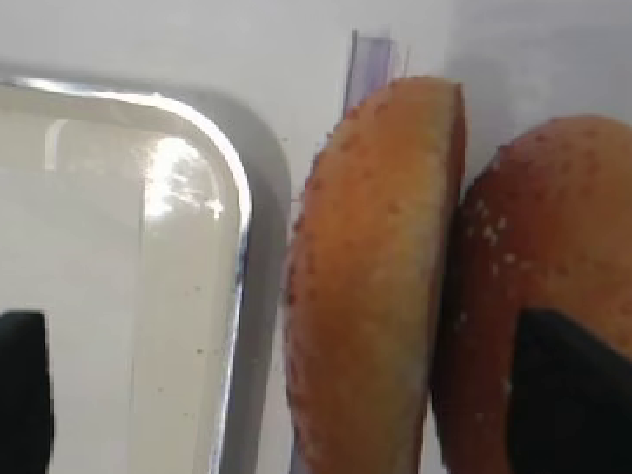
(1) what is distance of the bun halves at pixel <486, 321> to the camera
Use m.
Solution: The camera is 0.160 metres from the bun halves at pixel <486, 321>.
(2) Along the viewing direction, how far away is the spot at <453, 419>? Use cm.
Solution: It's roughly 16.4 centimetres from the lens.
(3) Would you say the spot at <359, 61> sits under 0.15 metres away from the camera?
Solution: No.
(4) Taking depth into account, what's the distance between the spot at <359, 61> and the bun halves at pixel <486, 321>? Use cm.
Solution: The distance is about 9.7 centimetres.
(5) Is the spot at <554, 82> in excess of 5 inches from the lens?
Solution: Yes.
